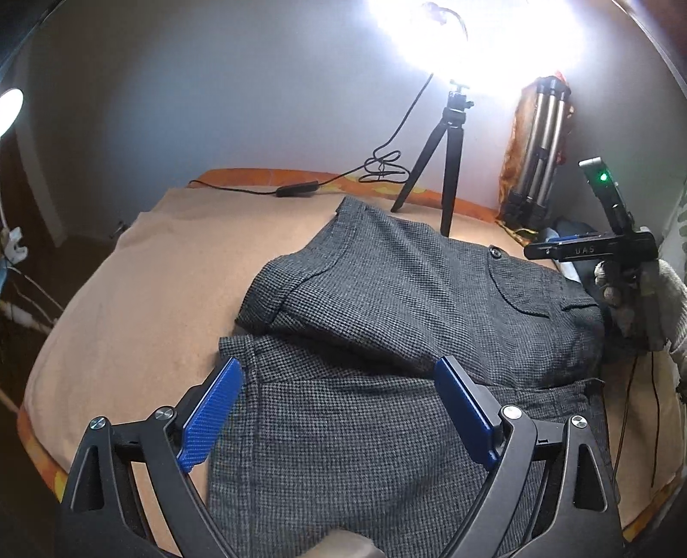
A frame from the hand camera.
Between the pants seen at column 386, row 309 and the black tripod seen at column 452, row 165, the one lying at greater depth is the black tripod.
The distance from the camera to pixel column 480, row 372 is 18.2 cm.
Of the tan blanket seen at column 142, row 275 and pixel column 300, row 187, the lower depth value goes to the tan blanket seen at column 142, row 275.
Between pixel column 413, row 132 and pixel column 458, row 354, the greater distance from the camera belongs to pixel column 413, row 132.
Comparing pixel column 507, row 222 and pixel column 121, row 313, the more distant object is pixel column 507, row 222.
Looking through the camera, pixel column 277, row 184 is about 40.7 cm away.
